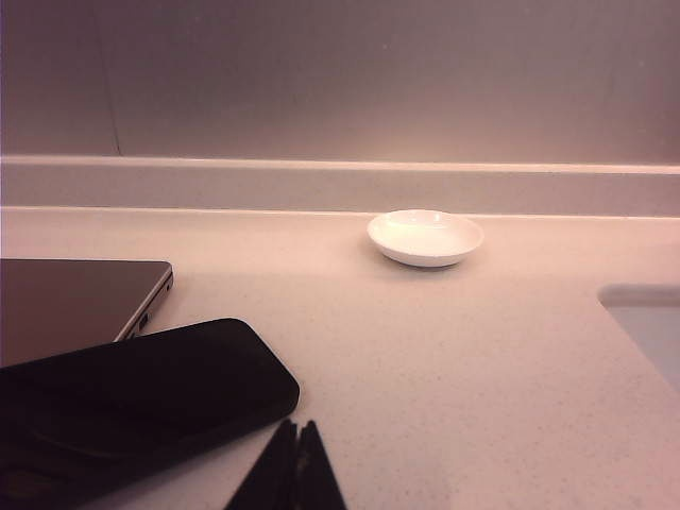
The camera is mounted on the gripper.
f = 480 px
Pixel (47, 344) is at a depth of 272 millimetres.
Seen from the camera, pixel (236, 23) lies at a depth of 460 millimetres.
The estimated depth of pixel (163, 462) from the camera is 215 millimetres.
